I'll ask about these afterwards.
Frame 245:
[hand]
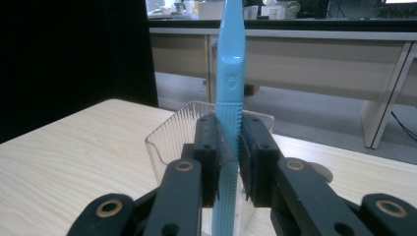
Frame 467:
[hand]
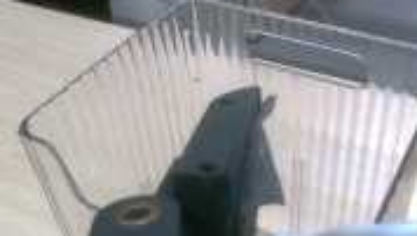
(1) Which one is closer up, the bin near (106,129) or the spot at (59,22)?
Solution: the bin near (106,129)
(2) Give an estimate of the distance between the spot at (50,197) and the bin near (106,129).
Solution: 3.5 cm
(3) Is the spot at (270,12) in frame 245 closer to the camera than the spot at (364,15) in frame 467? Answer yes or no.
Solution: yes
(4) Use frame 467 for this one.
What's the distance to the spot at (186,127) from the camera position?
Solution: 23.7 cm
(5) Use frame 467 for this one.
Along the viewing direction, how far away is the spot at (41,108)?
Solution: 16.7 cm
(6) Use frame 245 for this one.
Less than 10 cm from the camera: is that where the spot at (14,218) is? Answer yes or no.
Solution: no
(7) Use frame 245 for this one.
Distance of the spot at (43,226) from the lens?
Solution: 25.6 cm
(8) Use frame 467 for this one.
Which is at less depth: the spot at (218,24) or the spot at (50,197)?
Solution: the spot at (50,197)
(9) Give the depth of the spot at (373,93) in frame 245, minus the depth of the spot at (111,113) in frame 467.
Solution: 107.5 cm
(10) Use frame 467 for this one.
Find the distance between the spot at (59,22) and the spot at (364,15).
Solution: 176.9 cm
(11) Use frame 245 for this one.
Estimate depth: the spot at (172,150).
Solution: 26.2 cm
